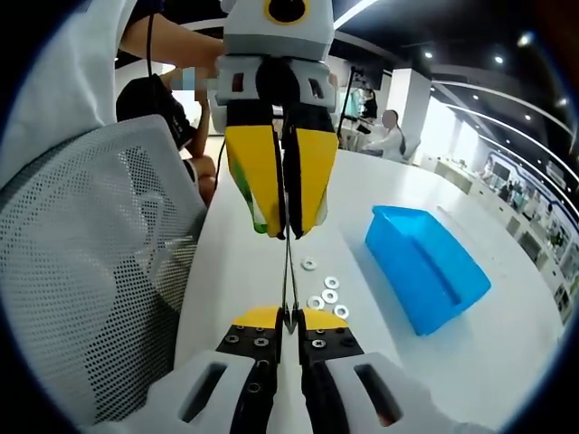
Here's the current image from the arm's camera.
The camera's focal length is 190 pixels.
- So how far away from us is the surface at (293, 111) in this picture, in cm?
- The surface at (293, 111) sits about 8.3 cm away.
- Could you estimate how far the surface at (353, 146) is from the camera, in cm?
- I'd say 220.4 cm.
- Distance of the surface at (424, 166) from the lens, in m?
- Its depth is about 2.543 m.
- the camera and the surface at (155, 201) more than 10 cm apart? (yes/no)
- yes
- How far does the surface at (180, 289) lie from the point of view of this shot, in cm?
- Roughly 17.2 cm from the viewpoint.
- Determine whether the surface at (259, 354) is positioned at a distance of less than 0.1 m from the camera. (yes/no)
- yes
